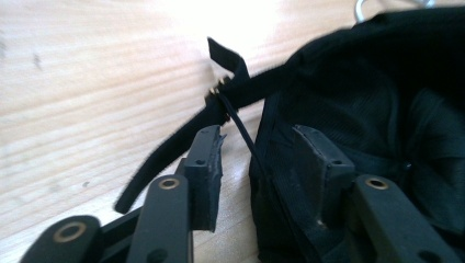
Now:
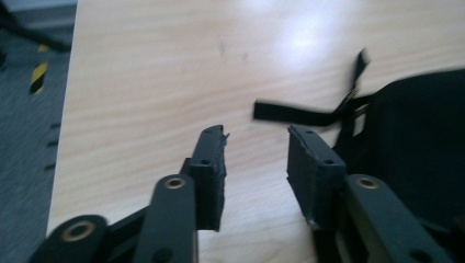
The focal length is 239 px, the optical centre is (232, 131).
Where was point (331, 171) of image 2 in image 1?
on the gripper
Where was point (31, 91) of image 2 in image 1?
out of view
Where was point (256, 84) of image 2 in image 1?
[45, 102]
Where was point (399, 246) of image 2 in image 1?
on the gripper
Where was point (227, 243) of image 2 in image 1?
out of view
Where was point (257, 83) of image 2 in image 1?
[48, 100]
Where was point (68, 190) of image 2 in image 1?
out of view
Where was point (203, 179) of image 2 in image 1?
on the gripper
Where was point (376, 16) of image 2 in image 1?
out of view
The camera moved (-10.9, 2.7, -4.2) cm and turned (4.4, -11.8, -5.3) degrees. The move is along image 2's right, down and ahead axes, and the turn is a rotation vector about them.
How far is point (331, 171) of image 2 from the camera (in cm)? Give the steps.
In image 1: it moves with the camera, so can't triangulate
Estimated depth ≈ 7.3 cm
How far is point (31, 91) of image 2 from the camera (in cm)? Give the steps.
In image 1: out of view, so can't triangulate
Estimated depth ≈ 113.1 cm
